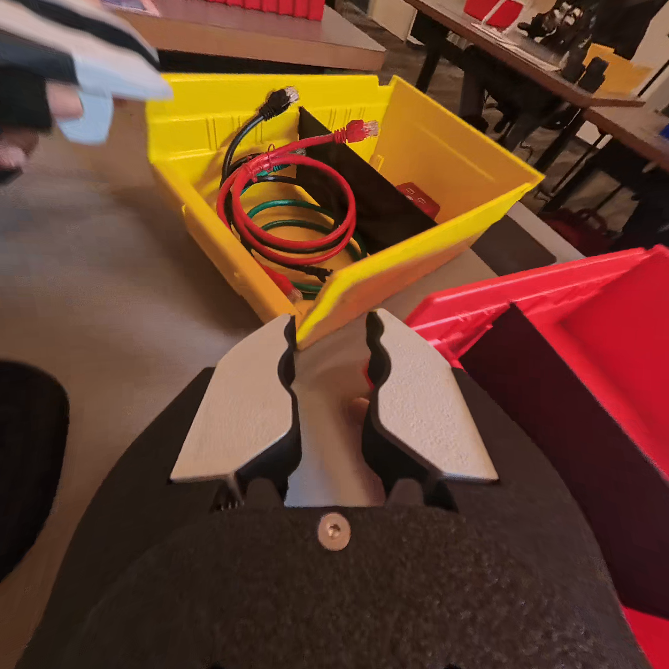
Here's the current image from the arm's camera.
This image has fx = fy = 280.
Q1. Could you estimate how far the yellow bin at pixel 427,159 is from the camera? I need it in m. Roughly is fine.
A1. 0.34

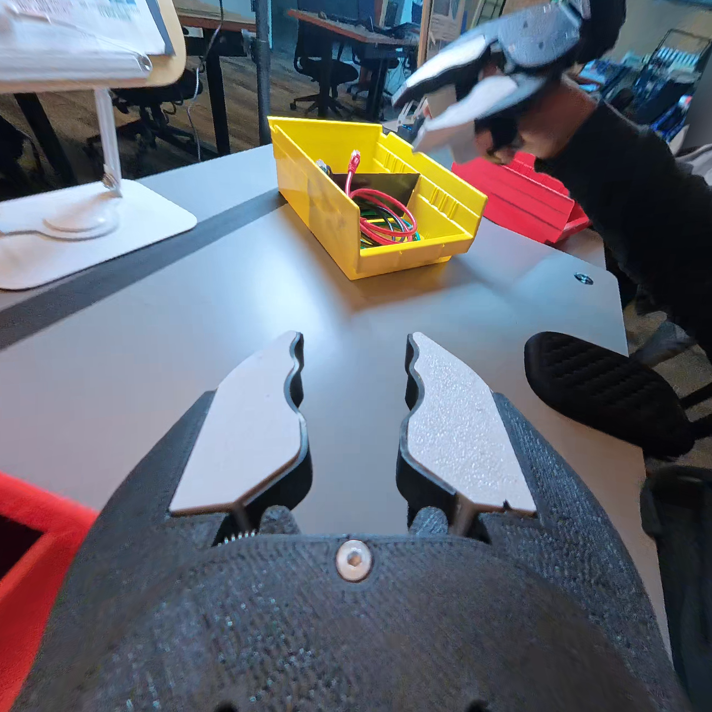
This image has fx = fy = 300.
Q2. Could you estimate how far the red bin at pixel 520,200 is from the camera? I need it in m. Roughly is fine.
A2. 0.60

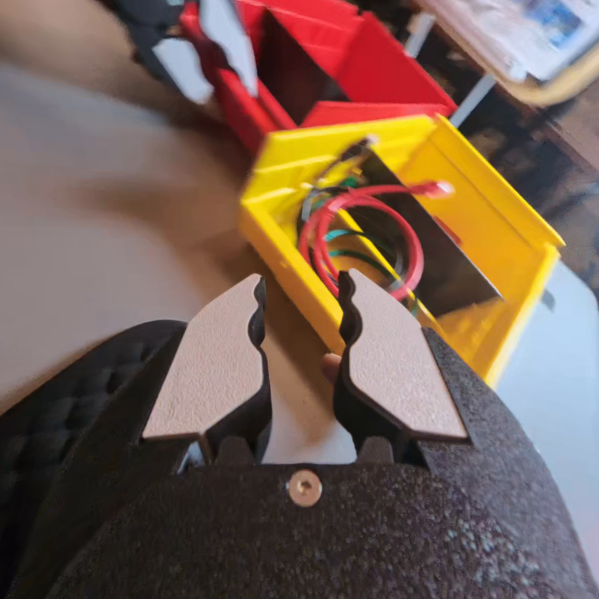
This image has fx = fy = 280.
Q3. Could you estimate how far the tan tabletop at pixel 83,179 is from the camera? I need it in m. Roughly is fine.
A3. 0.23

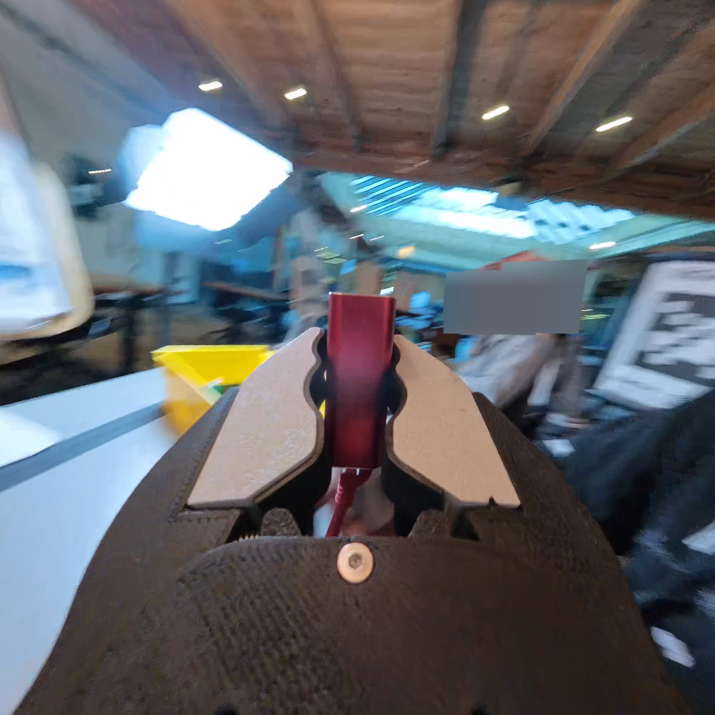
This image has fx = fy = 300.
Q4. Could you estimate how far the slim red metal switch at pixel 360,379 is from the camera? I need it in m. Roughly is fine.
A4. 0.12

